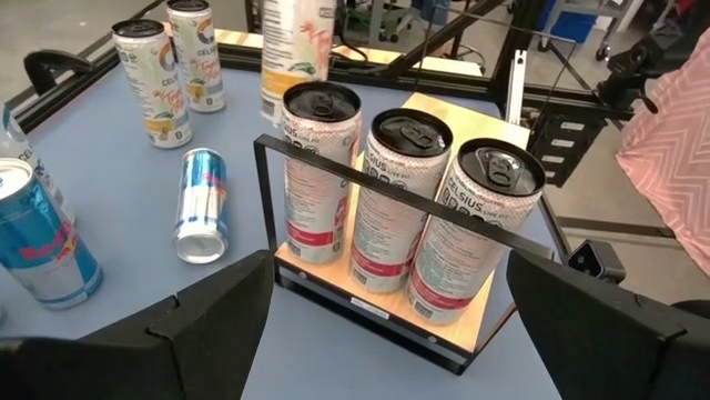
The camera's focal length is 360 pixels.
If a robot asked for the rightmost of the blue can seen at (201, 232) and the newest can seen at (322, 105) picked the blue can seen at (201, 232), did it make a mistake? yes
Taking x as the pixel column, increasing rightward, which object would argmax over x return: the newest can seen at (322, 105) or the pale can seen at (141, 40)? the newest can
If a ripple spread out evenly in all directions from the camera, which object would it pass first, the pale can seen at (141, 40) or the newest can seen at (322, 105)? the newest can
Is `depth(the pale can seen at (141, 40)) - depth(the newest can seen at (322, 105))` positive or negative? positive
